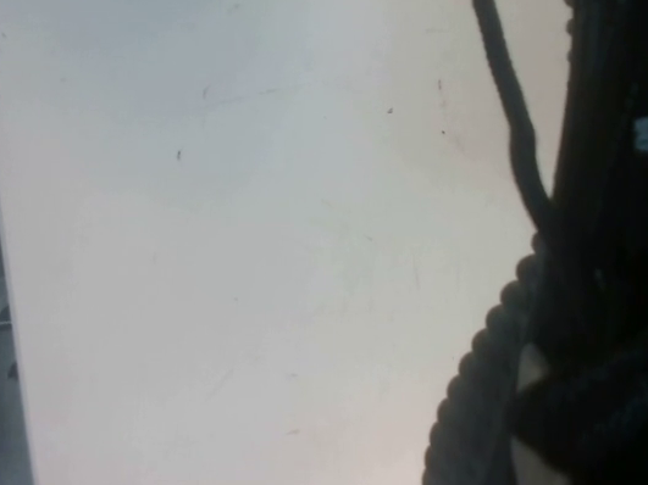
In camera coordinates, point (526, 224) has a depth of 32.4 centimetres.
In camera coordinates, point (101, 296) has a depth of 28.6 centimetres.
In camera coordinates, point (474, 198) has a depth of 31.7 centimetres.
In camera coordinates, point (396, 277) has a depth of 31.3 centimetres.
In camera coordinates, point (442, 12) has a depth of 30.7 centimetres.
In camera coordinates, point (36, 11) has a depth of 27.2 centimetres.
